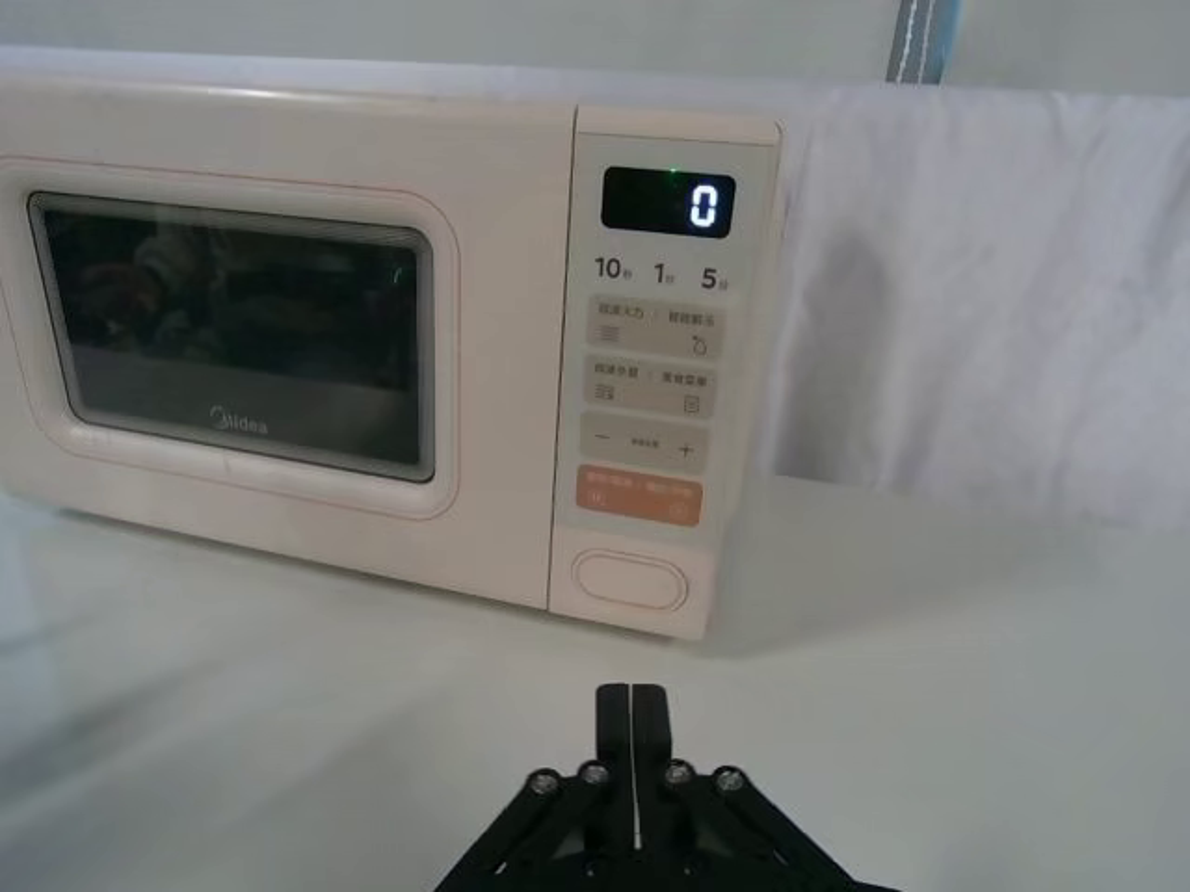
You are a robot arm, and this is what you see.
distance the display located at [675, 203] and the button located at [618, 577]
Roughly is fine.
It's about 7 in.
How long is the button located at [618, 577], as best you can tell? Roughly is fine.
Around 2 in long.
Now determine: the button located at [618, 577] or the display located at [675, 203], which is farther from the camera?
That would be the button.
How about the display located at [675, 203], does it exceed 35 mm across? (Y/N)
N
